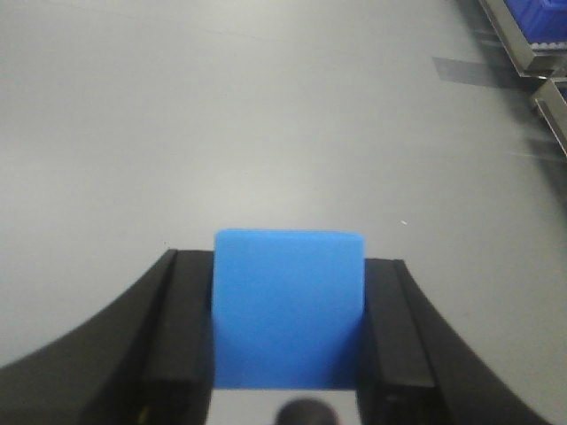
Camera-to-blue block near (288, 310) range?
It's about 0.10 metres away.
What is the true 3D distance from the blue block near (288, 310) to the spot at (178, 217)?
approx 1.11 metres
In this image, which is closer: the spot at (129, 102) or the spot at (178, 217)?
It looks like the spot at (178, 217) is nearer.
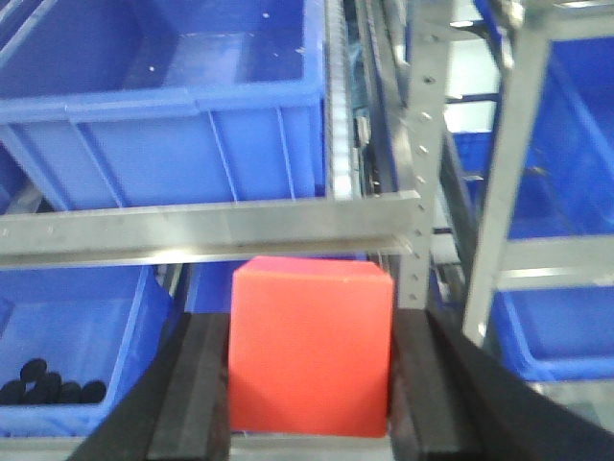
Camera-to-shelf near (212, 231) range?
It's about 0.58 metres away.
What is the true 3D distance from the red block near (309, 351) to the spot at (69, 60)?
approx 0.66 metres
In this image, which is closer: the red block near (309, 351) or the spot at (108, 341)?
It looks like the red block near (309, 351) is nearer.
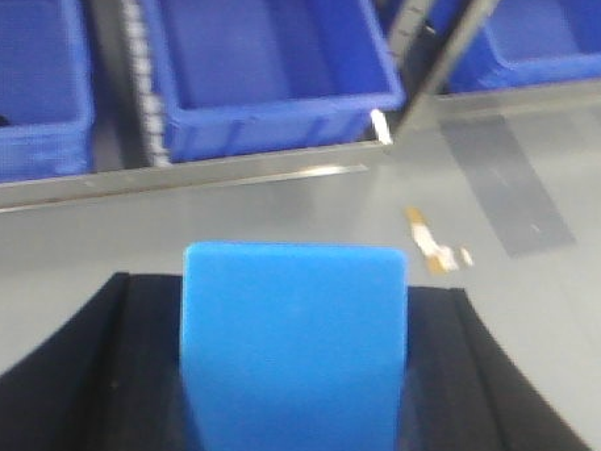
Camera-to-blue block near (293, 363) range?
It's about 0.10 metres away.
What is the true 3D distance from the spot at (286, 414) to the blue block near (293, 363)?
approx 0.01 metres
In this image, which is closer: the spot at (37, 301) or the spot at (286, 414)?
It looks like the spot at (286, 414) is nearer.
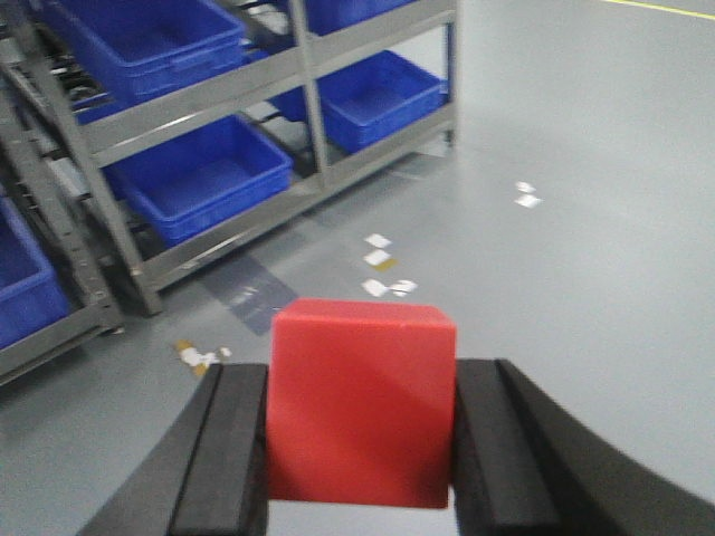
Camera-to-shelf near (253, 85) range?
It's about 1.35 metres away.
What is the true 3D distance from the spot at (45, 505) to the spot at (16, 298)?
approx 0.46 metres
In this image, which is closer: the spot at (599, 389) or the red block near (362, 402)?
It looks like the red block near (362, 402) is nearer.
